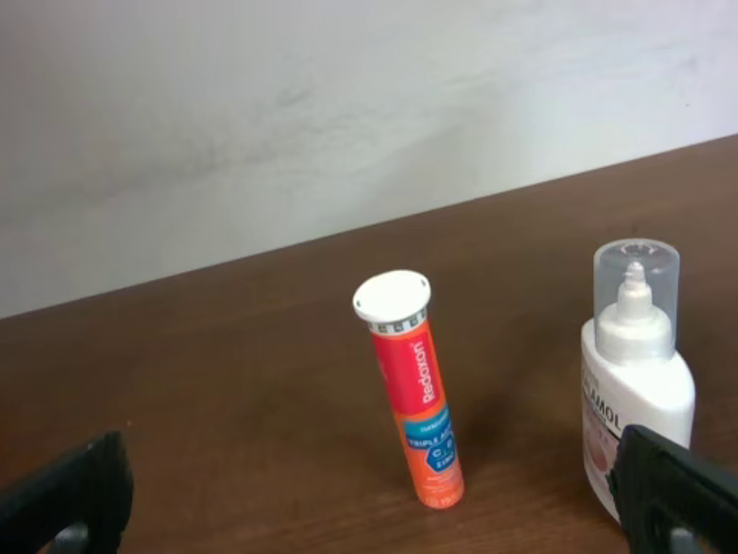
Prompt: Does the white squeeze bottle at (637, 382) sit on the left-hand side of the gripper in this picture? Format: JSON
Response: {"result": false}

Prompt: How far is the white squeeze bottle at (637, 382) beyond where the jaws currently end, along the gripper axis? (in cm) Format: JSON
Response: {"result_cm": 9.0}

